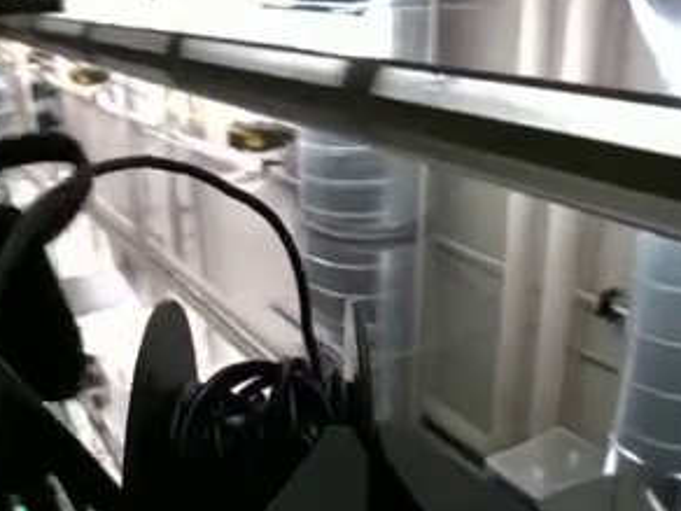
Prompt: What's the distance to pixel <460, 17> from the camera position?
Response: 2.535 metres.

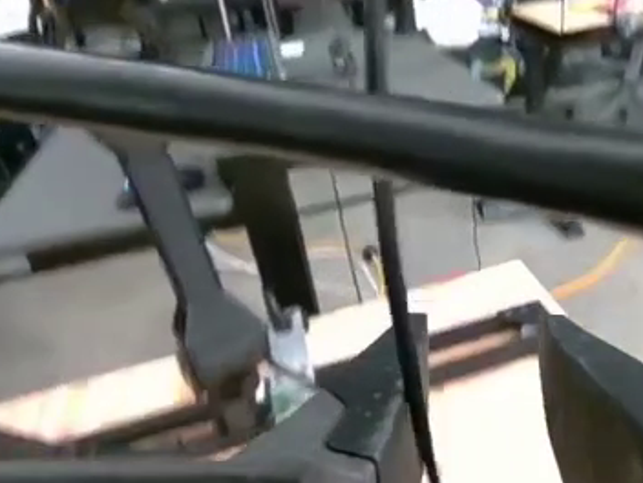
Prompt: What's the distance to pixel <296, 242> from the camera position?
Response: 0.968 metres.

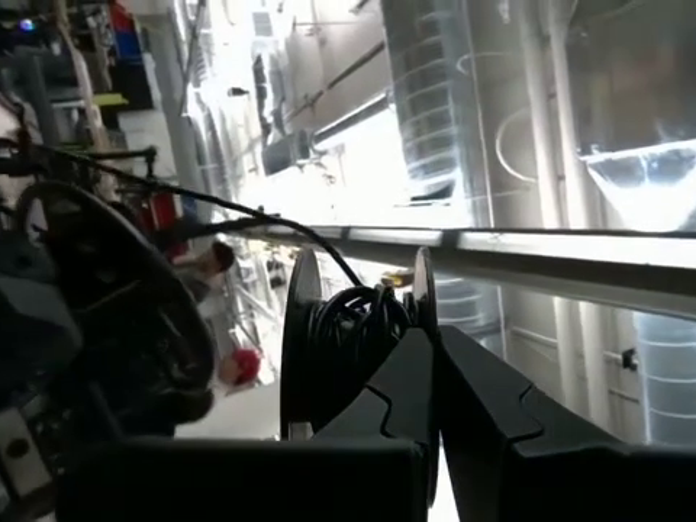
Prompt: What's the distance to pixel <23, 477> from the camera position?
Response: 0.168 metres.

